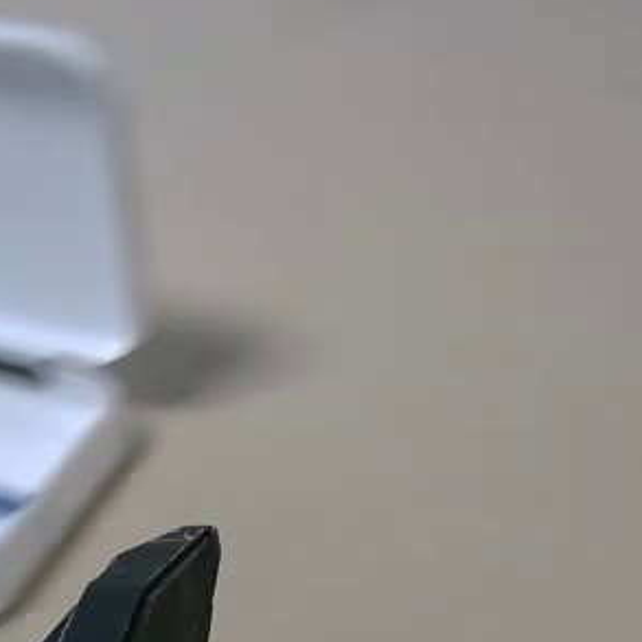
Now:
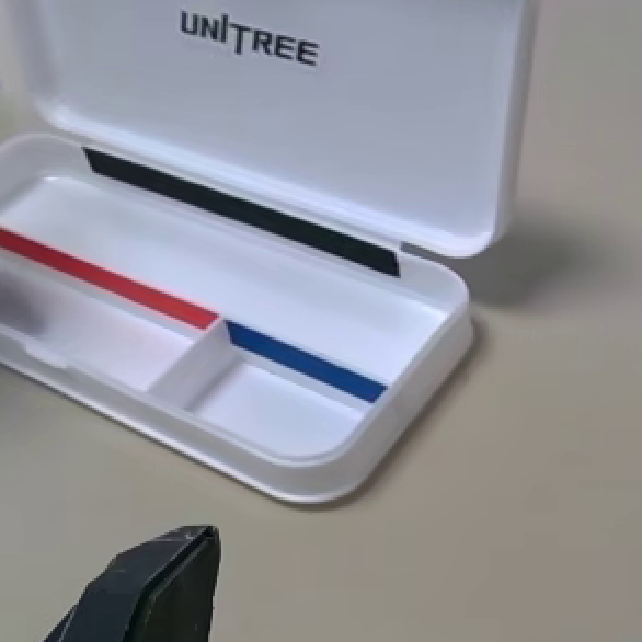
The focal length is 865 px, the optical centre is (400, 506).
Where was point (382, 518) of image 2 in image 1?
[29, 638]
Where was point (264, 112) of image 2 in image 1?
out of view
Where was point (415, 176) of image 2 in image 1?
[43, 287]
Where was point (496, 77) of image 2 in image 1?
[95, 186]
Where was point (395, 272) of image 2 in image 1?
[41, 385]
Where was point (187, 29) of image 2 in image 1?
out of view
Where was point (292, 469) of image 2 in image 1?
out of view
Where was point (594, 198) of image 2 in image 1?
[253, 293]
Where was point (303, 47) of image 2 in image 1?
out of view
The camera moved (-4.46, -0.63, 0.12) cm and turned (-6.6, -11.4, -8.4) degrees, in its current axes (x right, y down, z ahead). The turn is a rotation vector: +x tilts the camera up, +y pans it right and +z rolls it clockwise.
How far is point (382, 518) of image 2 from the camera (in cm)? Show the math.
Match in image 1: (29, 638)
Lens distortion: small
With the camera's turn undone = (29, 638) rotated by (6.6, 11.4, 8.4) degrees = (214, 493)
Disparity in x = 214 - 382 = -168 px
Pixels from centre = 214 - 400 = -186 px
Depth = (focal length * move right - pixels from centre * move ahead) / disparity = (865 * (-4.46) - (-186) * 0.12) / (-168) = (-3857.9 - (-22.32)) / (-168) = -3835.58 / (-168) = 22.8 cm
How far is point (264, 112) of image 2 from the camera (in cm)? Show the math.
Match in image 1: out of view, so can't triangulate
Estimated depth: about 26.4 cm
